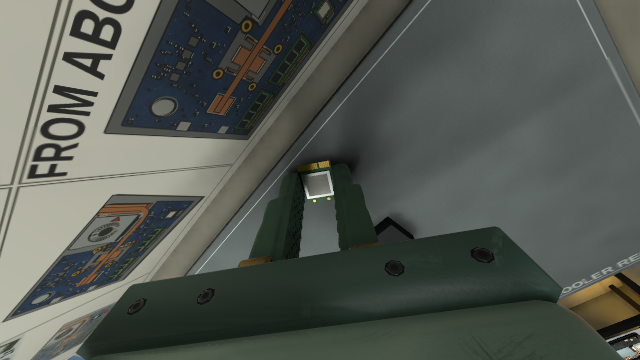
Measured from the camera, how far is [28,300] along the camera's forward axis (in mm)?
111

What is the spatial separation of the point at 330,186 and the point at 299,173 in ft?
0.07

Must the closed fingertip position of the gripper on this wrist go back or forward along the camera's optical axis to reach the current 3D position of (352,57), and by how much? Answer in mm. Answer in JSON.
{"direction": "back", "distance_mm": 26}

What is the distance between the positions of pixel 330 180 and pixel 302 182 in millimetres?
19

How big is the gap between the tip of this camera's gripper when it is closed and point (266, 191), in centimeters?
3.7

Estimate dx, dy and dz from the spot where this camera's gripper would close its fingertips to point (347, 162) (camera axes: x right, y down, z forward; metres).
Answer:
(0.020, -0.012, -0.003)

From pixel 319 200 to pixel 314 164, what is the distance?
0.03 metres

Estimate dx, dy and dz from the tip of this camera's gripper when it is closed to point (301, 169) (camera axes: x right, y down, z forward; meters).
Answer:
(-0.010, -0.008, -0.006)

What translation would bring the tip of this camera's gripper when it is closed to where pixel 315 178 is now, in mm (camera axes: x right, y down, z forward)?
(-1, -2, -5)

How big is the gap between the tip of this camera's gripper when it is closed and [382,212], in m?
0.06

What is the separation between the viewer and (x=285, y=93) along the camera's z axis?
0.12 metres

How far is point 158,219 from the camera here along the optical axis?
0.444 ft

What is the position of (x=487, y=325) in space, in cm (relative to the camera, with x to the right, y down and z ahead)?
(3.0, 2.6, 4.1)

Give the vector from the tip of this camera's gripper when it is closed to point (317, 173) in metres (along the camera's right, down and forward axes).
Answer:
(0.000, -0.005, -0.007)

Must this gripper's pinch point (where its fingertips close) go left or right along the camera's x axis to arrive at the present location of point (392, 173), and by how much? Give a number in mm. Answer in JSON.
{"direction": "right", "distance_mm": 50}

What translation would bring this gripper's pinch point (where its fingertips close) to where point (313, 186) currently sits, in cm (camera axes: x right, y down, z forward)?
(-0.3, 0.3, -0.2)

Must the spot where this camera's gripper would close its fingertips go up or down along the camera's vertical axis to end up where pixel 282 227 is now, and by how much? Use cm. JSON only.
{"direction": "down", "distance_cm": 2.0}

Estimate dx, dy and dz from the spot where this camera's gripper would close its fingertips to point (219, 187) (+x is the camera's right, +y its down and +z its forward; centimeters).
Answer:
(-6.8, 0.4, 0.5)

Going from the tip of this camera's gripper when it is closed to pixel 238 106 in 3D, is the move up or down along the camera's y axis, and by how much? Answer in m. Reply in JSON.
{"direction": "up", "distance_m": 0.035}

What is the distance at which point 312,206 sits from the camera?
16.6cm
